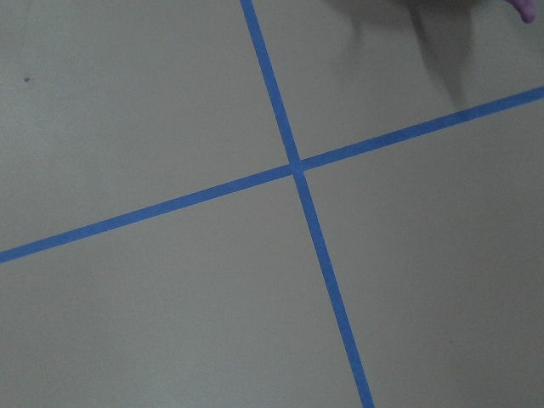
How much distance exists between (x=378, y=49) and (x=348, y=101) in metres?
0.052

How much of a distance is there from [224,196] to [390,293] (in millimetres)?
171

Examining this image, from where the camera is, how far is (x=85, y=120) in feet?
1.207

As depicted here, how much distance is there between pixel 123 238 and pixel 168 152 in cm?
9.0

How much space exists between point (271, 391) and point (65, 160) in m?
0.287

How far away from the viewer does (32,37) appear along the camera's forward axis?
0.371 metres

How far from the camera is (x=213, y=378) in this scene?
362 mm

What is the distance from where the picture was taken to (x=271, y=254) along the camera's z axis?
35.6 centimetres

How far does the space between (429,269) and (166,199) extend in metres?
0.244

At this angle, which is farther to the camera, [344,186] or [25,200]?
[25,200]

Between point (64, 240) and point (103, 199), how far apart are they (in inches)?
2.17

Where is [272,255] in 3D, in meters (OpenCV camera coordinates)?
(0.000, 0.045, 0.356)

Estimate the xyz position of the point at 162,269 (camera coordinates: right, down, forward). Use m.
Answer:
(-0.101, 0.059, 0.364)

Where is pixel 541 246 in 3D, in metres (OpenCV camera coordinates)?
(0.232, 0.035, 0.338)

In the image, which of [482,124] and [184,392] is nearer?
[482,124]

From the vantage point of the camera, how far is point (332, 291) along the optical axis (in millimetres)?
353

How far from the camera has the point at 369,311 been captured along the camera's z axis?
0.351 meters

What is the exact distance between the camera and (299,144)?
353mm

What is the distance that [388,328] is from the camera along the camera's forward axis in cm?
35.0

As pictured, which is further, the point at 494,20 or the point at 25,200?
the point at 25,200

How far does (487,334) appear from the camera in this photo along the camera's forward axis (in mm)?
343
